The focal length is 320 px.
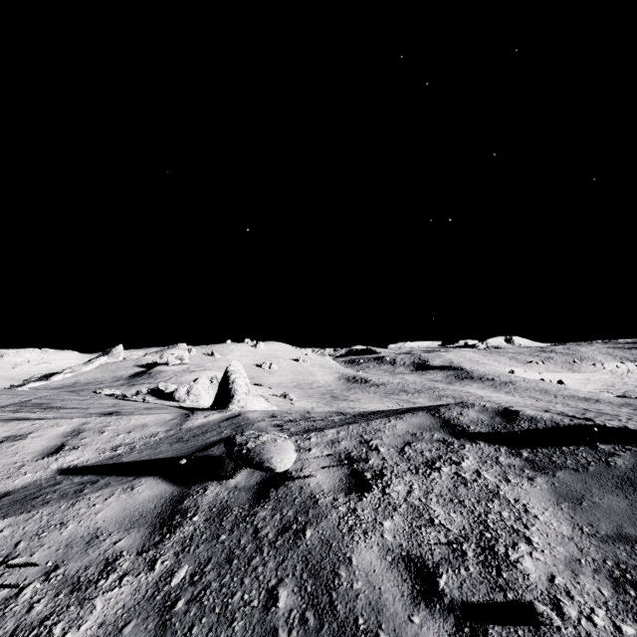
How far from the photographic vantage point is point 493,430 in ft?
16.3

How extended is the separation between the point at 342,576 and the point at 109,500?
3.07 meters

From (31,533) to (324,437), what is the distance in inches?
140

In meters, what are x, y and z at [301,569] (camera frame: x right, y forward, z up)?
(-0.14, 2.60, -2.05)

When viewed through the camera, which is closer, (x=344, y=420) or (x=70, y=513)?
(x=70, y=513)

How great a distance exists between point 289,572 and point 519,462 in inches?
121

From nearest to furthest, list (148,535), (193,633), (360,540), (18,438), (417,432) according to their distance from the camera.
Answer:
(193,633) < (360,540) < (148,535) < (417,432) < (18,438)

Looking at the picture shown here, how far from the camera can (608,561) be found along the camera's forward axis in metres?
2.44

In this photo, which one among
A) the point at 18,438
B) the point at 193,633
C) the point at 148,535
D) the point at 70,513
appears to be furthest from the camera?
the point at 18,438

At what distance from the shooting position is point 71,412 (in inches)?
363

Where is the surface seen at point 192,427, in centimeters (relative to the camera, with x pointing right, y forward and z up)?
(-289, 732, -250)

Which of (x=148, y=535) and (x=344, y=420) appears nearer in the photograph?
(x=148, y=535)

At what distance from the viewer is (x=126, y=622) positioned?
250 centimetres

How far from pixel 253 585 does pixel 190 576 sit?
0.65m

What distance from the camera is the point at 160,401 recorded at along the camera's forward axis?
23672 millimetres

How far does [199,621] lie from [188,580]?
451 mm

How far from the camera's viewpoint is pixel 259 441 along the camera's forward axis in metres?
4.10

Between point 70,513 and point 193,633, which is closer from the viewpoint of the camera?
point 193,633

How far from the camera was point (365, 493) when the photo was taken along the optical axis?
3443 millimetres

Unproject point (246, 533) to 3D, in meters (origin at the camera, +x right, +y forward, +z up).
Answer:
(-0.71, 3.14, -2.12)

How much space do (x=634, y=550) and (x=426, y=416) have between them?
10.6ft

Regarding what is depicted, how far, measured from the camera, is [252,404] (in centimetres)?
1190

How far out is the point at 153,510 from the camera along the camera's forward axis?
12.0 feet
